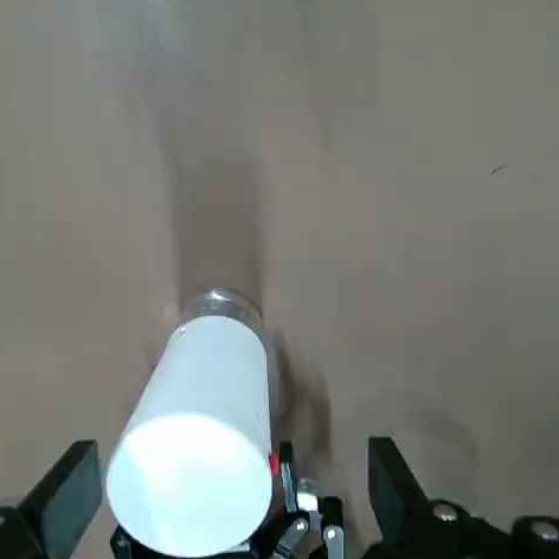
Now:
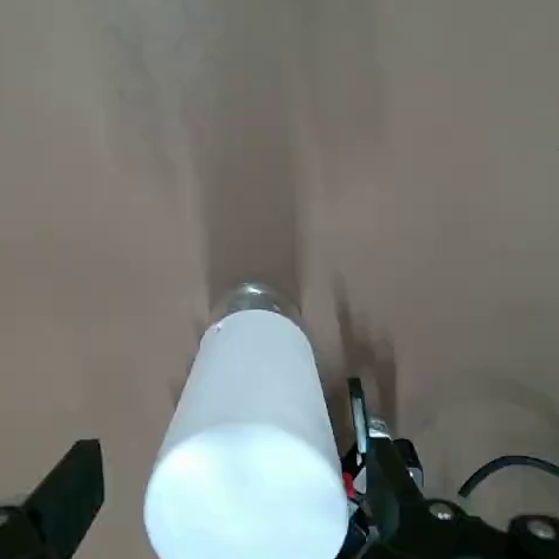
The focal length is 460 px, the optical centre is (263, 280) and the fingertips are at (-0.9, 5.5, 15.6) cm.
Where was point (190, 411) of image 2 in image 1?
[152, 399]
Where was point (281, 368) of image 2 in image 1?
[231, 370]
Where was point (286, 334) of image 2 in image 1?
[241, 339]
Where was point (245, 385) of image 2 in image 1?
[198, 383]
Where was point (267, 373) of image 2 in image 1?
[217, 374]
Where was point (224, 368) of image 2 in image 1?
[182, 369]
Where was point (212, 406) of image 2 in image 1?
[169, 399]
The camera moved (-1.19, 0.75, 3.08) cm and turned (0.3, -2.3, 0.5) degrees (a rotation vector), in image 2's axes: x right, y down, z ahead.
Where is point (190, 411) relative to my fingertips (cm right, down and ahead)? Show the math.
In image 1: (152, 399)
Lens distortion: small
Corrected for the turn = (152, 399) rotated by (-0.3, 2.3, -0.5) degrees = (172, 401)
Shift in x = 172 - 190 = -18 px
Pixels from centre = 172 - 263 = -91 px
Depth = (focal length · move right - pixels from centre · move ahead) / shift = (460 · (-1.19) - (-91) · 3.08) / (-18) = (-547.4 - (-280.28)) / (-18) = -267.12 / (-18) = 14.8 cm
Right of the camera = (x - centre x) · depth / focal length = (190 - 263) · 14.8 / 460 = -2.3 cm
Down from the camera = (y - centre y) · depth / focal length = (411 - 280) · 14.8 / 460 = 4.2 cm
From the fingertips = (right, down, depth) - fingertips = (-2.3, 4.2, 14.8) - (-0.9, 5.5, 15.6) = (-1.4, -1.3, -0.8) cm
Between the fingers? maybe
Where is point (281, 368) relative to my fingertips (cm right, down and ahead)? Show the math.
In image 1: (231, 370)
Lens distortion: small
Corrected for the turn = (231, 370) rotated by (-0.3, 2.3, -0.5) degrees = (250, 373)
Shift in x = 250 - 281 = -31 px
Pixels from centre = 250 - 263 = -13 px
Depth = (focal length · move right - pixels from centre · move ahead) / shift = (460 · (-1.19) - (-13) · 3.08) / (-31) = (-547.4 - (-40.04)) / (-31) = -507.36 / (-31) = 16.4 cm
Right of the camera = (x - centre x) · depth / focal length = (281 - 263) · 16.4 / 460 = 0.6 cm
Down from the camera = (y - centre y) · depth / focal length = (368 - 280) · 16.4 / 460 = 3.1 cm
From the fingertips = (right, down, depth) - fingertips = (0.6, 3.1, 16.4) - (-0.9, 5.5, 15.6) = (1.5, -2.4, 0.8) cm
Between the fingers? no
